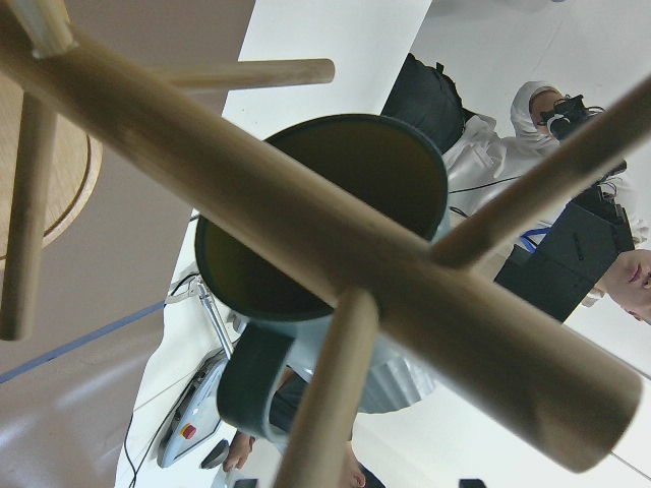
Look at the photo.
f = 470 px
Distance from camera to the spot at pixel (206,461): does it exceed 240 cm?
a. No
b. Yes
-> a
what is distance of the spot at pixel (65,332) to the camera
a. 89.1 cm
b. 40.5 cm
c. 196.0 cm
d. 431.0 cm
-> b
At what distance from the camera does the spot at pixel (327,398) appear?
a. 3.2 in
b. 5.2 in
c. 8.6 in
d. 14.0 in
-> a
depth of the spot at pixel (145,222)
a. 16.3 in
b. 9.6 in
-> a
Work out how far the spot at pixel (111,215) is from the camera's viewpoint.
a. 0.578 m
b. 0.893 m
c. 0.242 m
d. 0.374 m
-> d
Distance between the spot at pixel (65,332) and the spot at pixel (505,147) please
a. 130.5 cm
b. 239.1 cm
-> a
